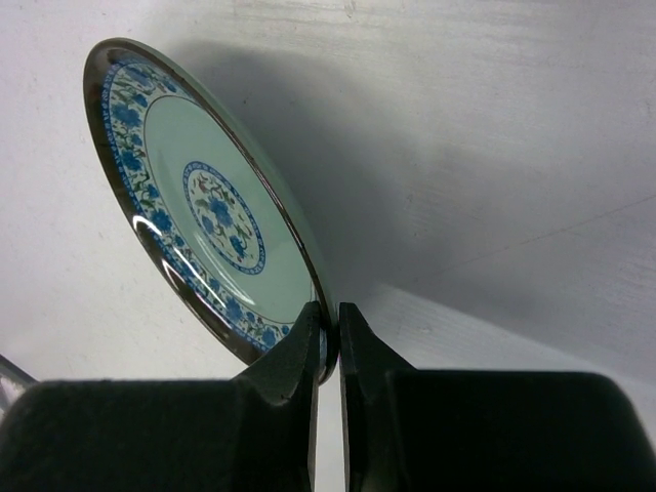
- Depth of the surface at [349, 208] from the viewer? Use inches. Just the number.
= 6.2
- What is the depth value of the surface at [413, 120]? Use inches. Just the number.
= 5.2
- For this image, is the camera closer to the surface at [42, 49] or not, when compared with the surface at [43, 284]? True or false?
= true
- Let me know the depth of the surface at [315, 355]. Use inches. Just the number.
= 4.2
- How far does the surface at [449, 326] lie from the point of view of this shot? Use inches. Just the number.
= 6.2
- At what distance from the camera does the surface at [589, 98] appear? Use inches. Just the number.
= 4.2
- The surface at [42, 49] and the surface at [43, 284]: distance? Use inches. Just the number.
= 8.2
